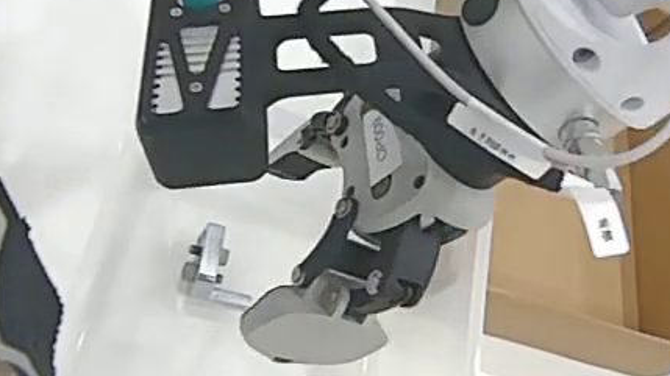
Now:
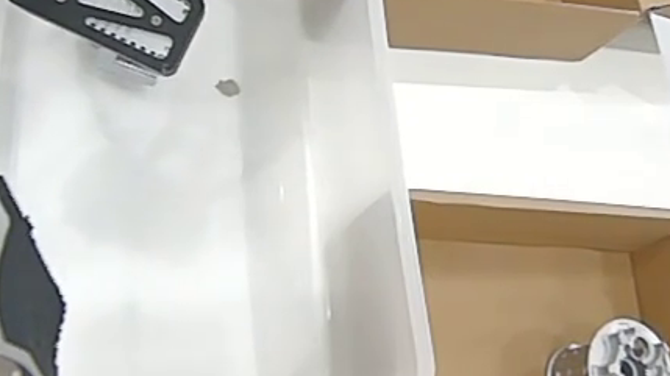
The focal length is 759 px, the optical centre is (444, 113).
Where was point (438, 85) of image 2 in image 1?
out of view
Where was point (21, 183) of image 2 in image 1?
out of view
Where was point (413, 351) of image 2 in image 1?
out of view
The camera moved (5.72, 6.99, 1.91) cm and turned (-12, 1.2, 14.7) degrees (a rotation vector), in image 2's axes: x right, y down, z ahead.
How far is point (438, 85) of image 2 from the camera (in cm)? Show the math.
Same point in image 1: out of view, so can't triangulate
Estimated depth ~ 48.7 cm
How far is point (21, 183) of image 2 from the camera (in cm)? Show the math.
Same point in image 1: out of view, so can't triangulate
Estimated depth ~ 36.6 cm
